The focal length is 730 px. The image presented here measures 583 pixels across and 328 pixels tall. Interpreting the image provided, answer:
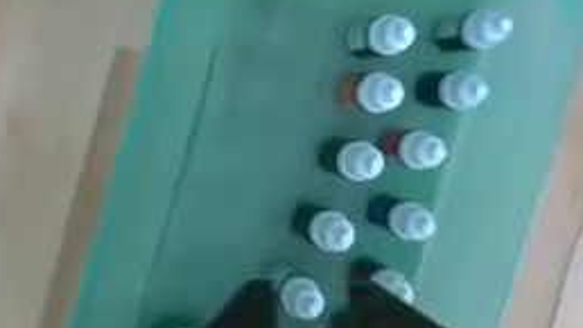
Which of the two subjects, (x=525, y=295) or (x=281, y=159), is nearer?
(x=281, y=159)

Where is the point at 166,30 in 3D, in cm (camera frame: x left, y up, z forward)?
(5.9, 6.2, 34.3)

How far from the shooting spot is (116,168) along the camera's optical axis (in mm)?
340

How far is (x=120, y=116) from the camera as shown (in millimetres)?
339

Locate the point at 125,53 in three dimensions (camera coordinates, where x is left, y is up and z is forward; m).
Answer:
(0.077, 0.051, 0.338)

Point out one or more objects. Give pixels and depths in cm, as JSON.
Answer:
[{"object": "green tray", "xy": [215, 87], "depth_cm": 35.2}]

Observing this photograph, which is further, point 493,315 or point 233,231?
point 233,231

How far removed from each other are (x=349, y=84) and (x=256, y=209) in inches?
3.06

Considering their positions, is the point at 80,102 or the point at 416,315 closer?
the point at 416,315

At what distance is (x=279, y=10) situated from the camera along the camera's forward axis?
1.179ft

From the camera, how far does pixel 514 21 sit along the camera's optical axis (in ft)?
1.197

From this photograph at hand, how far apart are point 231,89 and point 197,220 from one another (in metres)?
0.065

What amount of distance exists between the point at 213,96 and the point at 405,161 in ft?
0.319

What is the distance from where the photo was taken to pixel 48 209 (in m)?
0.332

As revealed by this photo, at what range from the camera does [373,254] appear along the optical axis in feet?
1.265

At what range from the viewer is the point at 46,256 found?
33.3 cm

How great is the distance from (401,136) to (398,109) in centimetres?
2.6

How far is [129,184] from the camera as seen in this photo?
0.343 metres
